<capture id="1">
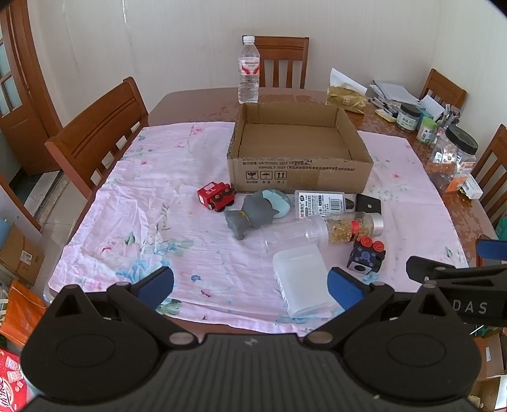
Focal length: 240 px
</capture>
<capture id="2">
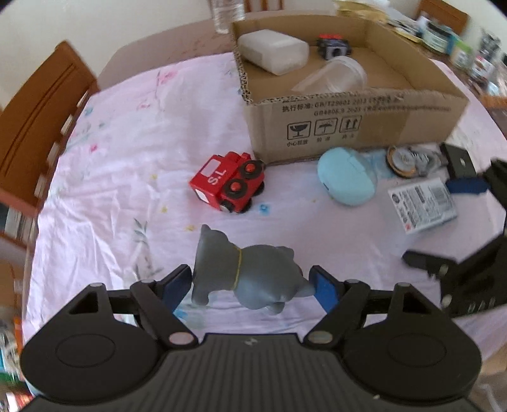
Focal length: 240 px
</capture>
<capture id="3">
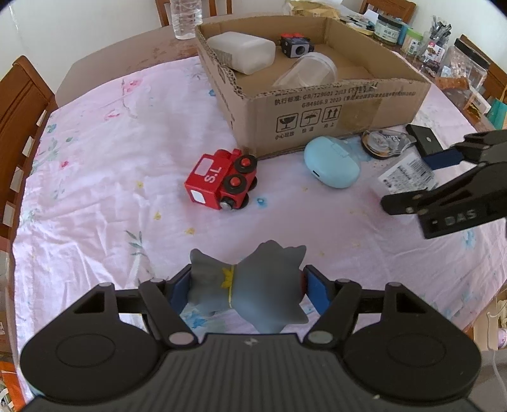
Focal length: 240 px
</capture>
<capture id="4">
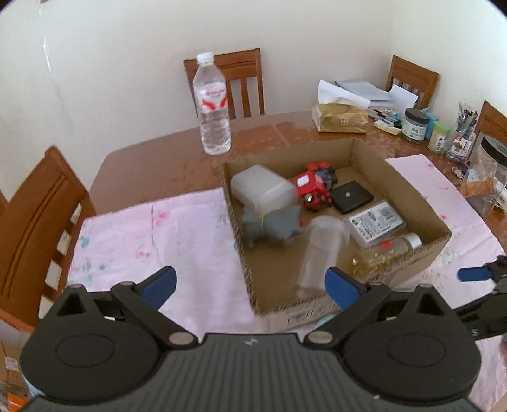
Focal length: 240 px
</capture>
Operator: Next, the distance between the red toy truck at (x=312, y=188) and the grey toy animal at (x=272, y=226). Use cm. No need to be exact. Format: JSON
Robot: {"answer_cm": 8}
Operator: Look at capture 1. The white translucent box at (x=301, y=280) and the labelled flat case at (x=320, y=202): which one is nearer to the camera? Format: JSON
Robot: {"answer": "white translucent box"}
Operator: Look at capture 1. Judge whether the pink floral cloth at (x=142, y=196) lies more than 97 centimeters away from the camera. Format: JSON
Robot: {"answer": false}
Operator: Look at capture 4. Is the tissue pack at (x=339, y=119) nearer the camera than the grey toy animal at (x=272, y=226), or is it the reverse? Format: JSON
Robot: {"answer": "grey toy animal"}
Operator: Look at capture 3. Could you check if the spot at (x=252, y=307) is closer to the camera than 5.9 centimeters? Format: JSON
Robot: {"answer": false}
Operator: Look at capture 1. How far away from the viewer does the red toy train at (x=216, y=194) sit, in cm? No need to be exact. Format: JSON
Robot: {"answer_cm": 39}
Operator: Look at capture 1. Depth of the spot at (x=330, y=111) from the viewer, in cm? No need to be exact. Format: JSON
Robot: {"answer_cm": 53}
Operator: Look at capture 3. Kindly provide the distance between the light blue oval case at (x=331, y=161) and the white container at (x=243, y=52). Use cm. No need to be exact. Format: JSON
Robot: {"answer_cm": 18}
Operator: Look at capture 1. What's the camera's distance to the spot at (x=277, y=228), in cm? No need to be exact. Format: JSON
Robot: {"answer_cm": 32}
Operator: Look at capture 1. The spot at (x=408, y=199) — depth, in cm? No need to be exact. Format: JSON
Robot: {"answer_cm": 41}
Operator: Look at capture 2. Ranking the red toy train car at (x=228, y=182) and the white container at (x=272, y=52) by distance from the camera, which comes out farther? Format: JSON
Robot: {"answer": "white container"}
